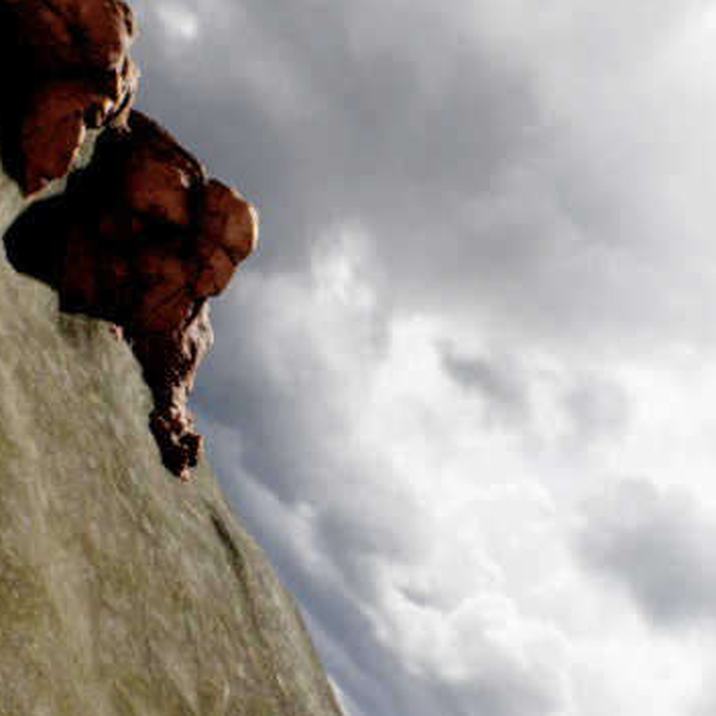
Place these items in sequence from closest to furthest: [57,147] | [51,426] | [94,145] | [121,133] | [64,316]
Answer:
1. [51,426]
2. [57,147]
3. [64,316]
4. [94,145]
5. [121,133]

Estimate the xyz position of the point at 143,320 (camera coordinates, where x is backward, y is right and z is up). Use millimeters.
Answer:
(-27864, -9419, 1611)

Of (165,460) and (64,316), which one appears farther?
(165,460)

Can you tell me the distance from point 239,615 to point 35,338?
525 inches

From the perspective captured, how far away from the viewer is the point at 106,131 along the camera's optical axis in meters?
26.3

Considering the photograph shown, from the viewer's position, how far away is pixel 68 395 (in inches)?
747

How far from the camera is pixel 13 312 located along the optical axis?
55.8ft

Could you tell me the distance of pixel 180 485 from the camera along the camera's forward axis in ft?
86.4

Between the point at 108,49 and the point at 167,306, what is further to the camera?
the point at 167,306

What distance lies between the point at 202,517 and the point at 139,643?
1048cm

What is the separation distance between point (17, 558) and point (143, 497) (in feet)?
34.6

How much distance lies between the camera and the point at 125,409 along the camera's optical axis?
23.6 meters

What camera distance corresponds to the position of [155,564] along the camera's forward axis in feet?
65.7

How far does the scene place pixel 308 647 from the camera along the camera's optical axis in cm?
6489

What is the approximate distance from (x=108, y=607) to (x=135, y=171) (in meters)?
18.2

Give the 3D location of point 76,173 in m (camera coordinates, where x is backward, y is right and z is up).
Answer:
(-23.20, -10.24, 6.59)

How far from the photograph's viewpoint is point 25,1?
1777 cm

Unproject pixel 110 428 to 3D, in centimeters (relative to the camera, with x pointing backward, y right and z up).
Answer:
(-2121, -827, -232)

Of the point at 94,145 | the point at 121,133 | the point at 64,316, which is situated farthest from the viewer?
the point at 121,133

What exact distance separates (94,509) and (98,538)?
2.87ft

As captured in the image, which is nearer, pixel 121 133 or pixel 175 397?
pixel 121 133

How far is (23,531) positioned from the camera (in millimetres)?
11473

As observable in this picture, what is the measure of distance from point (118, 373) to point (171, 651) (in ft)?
35.5
